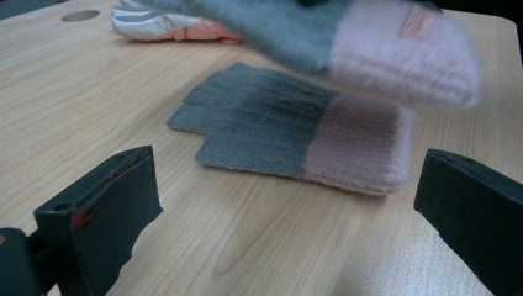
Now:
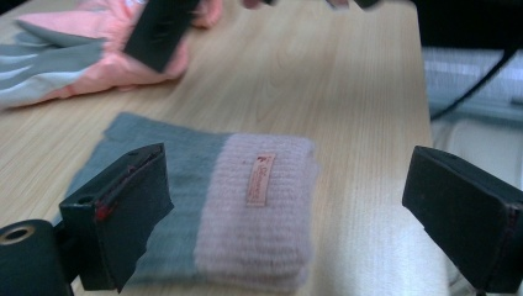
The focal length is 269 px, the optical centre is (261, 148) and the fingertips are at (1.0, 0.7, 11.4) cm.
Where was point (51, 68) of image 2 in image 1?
[176, 11]
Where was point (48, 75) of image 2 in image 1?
[173, 16]
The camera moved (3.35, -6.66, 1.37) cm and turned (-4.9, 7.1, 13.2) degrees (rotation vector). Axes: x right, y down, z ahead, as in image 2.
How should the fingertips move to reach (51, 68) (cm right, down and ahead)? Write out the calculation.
In image 1: (176, 11)
Lens distortion: small
Corrected for the turn = (176, 11) rotated by (4.9, -7.1, -13.2) degrees = (97, 2)
Shift in y = 2 − 68 = -66 px
Pixels from centre = 2 − 148 = -146 px
Depth = (focal length × move down − pixels from centre × move ahead) ÷ shift = (269 × (-6.66) − (-146) × 1.37) ÷ (-66) = (-1791.54 − (-200.02)) ÷ (-66) = -1591.52 ÷ (-66) = 24.1 cm
Right of the camera ≈ -19.1 cm
Down from the camera ≈ -7.3 cm
From the fingertips = (right, down, depth) − fingertips = (-19.1, -7.3, 24.1) − (1.0, 0.7, 11.4) = (-20.1, -8.0, 12.7) cm
Between the fingers? no
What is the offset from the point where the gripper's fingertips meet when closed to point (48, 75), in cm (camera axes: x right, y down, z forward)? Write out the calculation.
In image 1: (173, 16)
Lens distortion: small
Corrected for the turn = (173, 16) rotated by (4.9, -7.1, -13.2) degrees = (95, 8)
Shift in y = 8 − 75 = -67 px
Pixels from centre = 8 − 148 = -140 px
Depth = (focal length × move down − pixels from centre × move ahead) ÷ shift = (269 × (-6.66) − (-140) × 1.37) ÷ (-67) = (-1791.54 − (-191.8)) ÷ (-67) = -1599.74 ÷ (-67) = 23.9 cm
Right of the camera ≈ -19.2 cm
Down from the camera ≈ -6.5 cm
From the fingertips = (right, down, depth) − fingertips = (-19.2, -6.5, 23.9) − (1.0, 0.7, 11.4) = (-20.2, -7.2, 12.5) cm
Between the fingers? no
